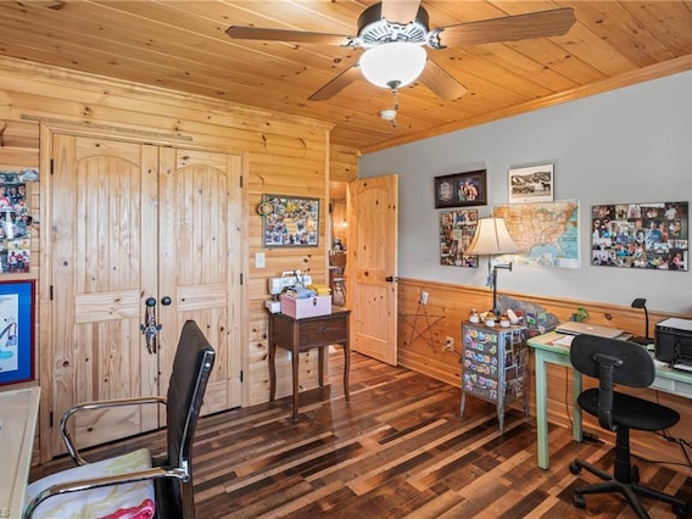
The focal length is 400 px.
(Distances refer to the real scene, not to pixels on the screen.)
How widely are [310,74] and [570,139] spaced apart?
1931 millimetres

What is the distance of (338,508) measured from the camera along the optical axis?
6.90ft

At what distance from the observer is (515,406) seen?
3304 mm

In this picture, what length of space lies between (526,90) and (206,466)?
334 cm

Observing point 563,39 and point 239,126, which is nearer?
point 563,39

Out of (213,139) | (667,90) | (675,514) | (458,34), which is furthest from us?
(213,139)

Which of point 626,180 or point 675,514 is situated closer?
point 675,514

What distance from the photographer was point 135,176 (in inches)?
111

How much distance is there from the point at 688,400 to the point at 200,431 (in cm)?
317

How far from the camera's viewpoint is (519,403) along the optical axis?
10.8 ft

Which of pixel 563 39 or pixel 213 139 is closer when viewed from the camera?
pixel 563 39

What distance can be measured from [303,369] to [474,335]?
1538mm

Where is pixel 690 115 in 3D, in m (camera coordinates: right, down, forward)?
(2.06, -0.86, 2.41)

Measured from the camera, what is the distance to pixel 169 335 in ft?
9.84

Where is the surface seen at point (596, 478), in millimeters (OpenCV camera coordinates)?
(1455, 1271, 2349)

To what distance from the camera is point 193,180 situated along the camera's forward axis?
305 centimetres

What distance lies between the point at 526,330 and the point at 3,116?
12.4ft

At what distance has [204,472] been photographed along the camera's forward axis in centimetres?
243

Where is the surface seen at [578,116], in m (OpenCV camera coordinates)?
(1.67, -1.03, 2.91)

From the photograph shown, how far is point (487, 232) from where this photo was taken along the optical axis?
3.18 m

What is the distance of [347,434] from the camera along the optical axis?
9.49 feet

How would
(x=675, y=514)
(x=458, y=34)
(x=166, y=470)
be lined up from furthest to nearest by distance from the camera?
1. (x=675, y=514)
2. (x=458, y=34)
3. (x=166, y=470)

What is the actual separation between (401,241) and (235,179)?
76.0 inches
